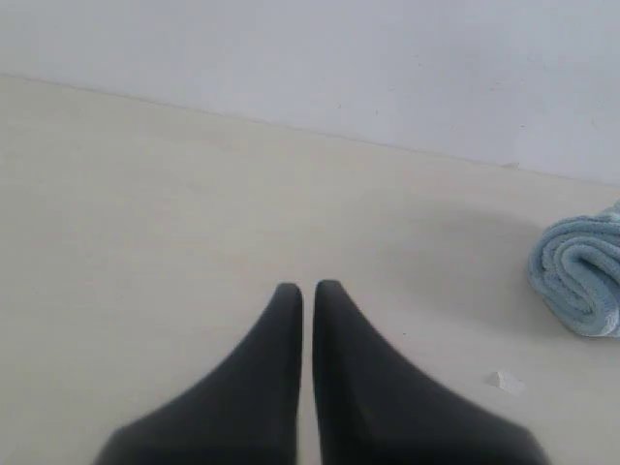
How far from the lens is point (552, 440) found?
0.32 metres

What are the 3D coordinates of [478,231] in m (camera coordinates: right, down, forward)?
(0.183, 0.021, 0.516)

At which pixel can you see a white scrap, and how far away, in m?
(507, 381), 0.351 m

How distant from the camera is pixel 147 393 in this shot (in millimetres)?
288

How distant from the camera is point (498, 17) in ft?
1.81

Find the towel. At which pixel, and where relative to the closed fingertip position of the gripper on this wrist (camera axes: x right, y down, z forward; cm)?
[580, 275], offset (21.2, 1.9, 25.8)

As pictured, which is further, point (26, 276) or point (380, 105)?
point (380, 105)

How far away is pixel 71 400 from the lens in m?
0.28

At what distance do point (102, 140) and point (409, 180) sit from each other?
0.36 meters

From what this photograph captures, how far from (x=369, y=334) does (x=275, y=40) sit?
54.8cm

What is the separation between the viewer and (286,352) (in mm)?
81

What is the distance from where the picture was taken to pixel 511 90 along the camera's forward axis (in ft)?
1.97

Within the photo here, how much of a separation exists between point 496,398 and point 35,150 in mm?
472

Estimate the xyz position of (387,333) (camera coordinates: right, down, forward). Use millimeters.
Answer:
(61, 94, 365)

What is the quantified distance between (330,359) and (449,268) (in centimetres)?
38.5

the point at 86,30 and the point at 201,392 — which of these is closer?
the point at 201,392

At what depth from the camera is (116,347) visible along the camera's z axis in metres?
0.31

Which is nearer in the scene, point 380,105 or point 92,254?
point 92,254

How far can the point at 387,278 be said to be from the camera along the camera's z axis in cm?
41.6
